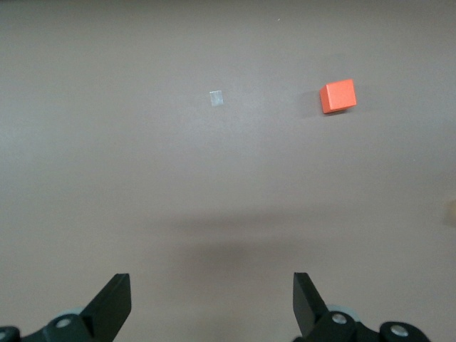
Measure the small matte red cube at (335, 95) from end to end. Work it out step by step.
Real span: about 6.1 cm
Endpoints: (321, 99), (354, 92)
Apparent span = sqrt((354 - 321)^2 + (99 - 92)^2) = 34 px
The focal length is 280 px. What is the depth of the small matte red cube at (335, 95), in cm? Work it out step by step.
Depth = focal length * real span / apparent span = 280 * 6.1 / 34 = 50.2 cm
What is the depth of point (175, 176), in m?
0.581
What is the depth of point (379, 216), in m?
0.569
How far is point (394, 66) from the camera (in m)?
0.547
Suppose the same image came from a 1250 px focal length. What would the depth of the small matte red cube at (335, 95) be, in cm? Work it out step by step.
Depth = focal length * real span / apparent span = 1250 * 6.1 / 34 = 224.3 cm
